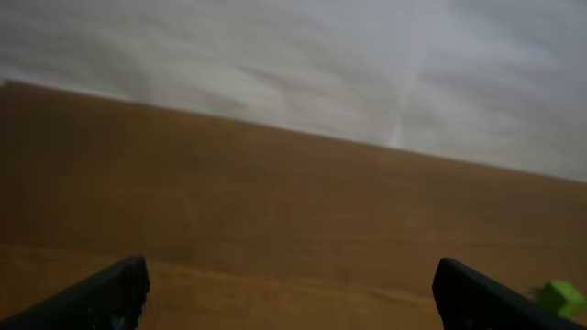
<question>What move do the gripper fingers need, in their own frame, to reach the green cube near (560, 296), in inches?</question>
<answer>12 to the right, 8 down, 7 forward</answer>
